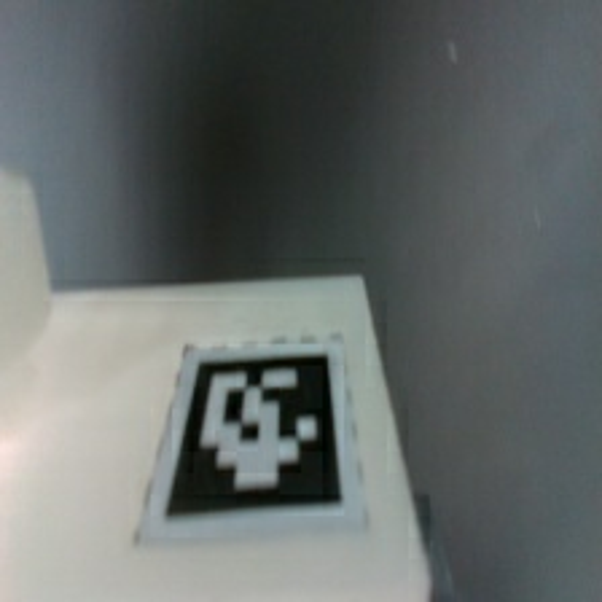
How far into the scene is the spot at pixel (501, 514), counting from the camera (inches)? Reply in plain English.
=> 6.6 inches from the camera.
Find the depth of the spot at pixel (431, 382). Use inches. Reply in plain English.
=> Its depth is about 6.0 inches.
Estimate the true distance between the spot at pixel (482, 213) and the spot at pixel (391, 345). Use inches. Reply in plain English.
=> Close to 1.5 inches.
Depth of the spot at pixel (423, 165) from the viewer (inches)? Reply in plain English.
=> Roughly 5.3 inches from the viewpoint.
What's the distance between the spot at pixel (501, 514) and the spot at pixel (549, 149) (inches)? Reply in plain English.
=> About 3.2 inches, straight-line.
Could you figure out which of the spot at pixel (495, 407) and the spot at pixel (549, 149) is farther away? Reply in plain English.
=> The spot at pixel (495, 407) sits farther back.
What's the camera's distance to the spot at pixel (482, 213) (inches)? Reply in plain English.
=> Its depth is about 5.5 inches.
